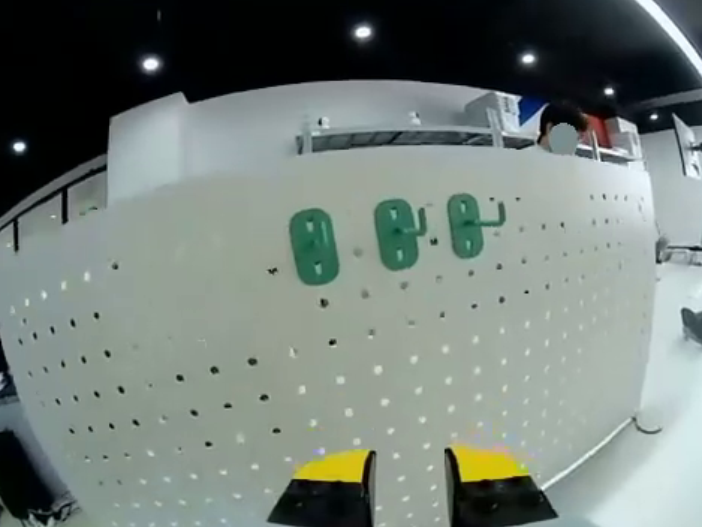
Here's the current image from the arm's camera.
### Tell me the distance from the camera to pixel (623, 131). (Unit: cm) A rough figure will do. Digits only.
306

### Need the farther of pixel (488, 349) and pixel (231, 375) from the camera.
pixel (488, 349)

### Does the gap between the lens and pixel (397, 288) exceed 40 centimeters? Return a boolean.
False

### What's the straight distance from pixel (574, 286) over to pixel (231, 375)? (Unit: cm) A rough figure will do. Digits only.
29

### how far is pixel (623, 132) from pixel (566, 472) in real life
(Unit: cm) A rough figure will do. Digits only.
507

